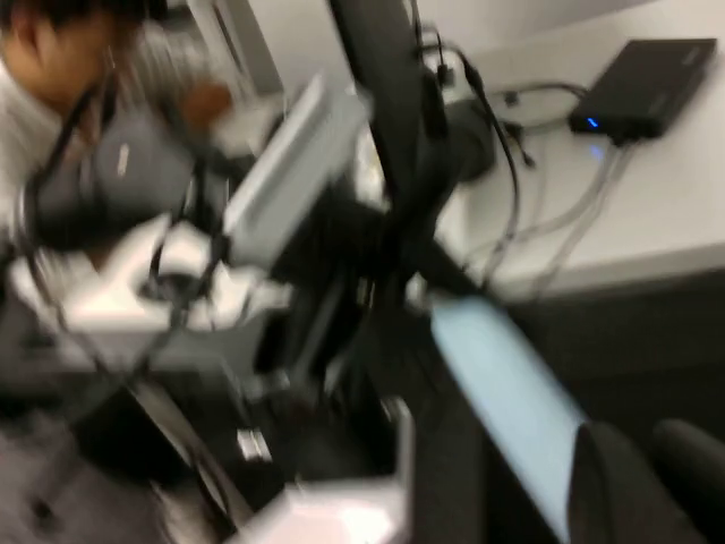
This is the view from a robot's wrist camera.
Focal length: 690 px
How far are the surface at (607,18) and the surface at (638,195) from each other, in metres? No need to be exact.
Roughly 0.46 metres in a straight line.
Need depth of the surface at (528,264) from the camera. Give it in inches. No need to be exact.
It's roughly 29 inches from the lens.
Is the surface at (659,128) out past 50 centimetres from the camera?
yep
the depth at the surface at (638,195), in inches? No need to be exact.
It's about 30 inches away.
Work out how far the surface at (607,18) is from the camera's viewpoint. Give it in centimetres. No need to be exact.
Approximately 109 centimetres.
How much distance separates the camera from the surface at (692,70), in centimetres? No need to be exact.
Roughly 86 centimetres from the viewpoint.
